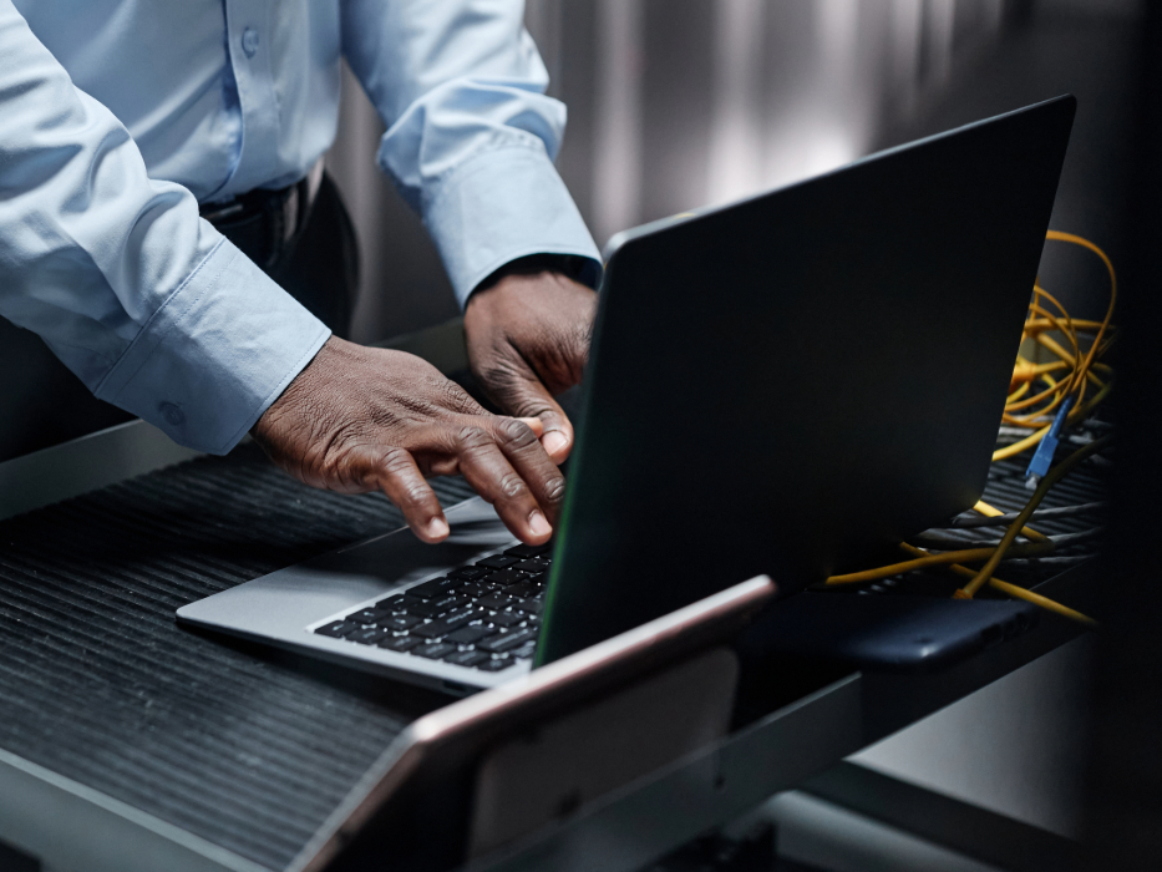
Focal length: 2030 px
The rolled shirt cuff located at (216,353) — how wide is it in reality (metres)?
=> 0.106 metres
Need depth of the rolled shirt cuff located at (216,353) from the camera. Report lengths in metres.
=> It's about 1.108 metres away.
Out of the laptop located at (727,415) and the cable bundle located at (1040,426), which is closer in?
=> The nearer one is the laptop.
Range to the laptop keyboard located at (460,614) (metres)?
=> Maybe 0.963 metres.
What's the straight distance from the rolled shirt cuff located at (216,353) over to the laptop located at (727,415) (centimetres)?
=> Roughly 34.7 centimetres in a straight line.
